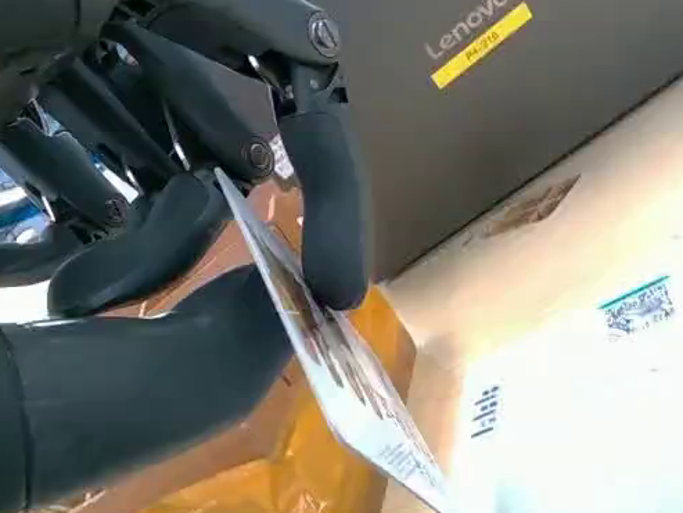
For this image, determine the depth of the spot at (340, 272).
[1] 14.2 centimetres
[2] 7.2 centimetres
1

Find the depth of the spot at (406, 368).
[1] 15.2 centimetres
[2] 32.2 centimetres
2

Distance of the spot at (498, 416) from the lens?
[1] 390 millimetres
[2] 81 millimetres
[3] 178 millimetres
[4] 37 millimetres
3

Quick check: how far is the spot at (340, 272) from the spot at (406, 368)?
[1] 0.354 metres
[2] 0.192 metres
2

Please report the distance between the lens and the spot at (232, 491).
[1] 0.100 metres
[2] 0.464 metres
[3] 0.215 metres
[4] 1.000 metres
3

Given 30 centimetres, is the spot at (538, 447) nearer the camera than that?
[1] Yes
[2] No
1

